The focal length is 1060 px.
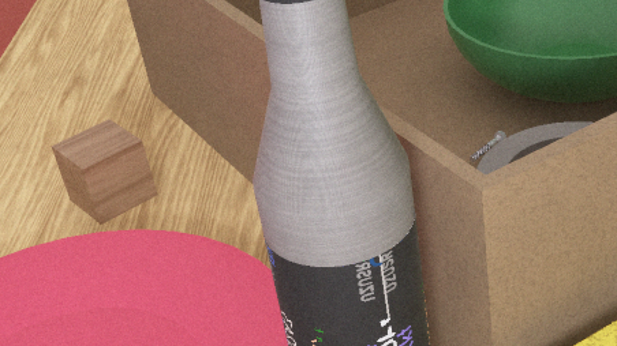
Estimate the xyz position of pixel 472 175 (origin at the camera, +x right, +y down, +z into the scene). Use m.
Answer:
(0.065, 0.001, 0.418)

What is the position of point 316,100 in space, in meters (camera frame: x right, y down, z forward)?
(0.003, -0.025, 0.368)

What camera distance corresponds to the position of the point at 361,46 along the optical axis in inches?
30.89

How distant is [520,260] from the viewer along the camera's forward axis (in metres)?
0.437

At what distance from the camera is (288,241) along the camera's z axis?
39.1 centimetres

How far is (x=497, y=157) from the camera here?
59.3 centimetres

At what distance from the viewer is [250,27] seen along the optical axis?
56.2 centimetres

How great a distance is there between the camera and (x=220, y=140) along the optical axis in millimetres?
680

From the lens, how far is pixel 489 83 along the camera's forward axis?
712mm

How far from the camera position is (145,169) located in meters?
0.650

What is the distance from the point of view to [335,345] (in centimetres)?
41.3
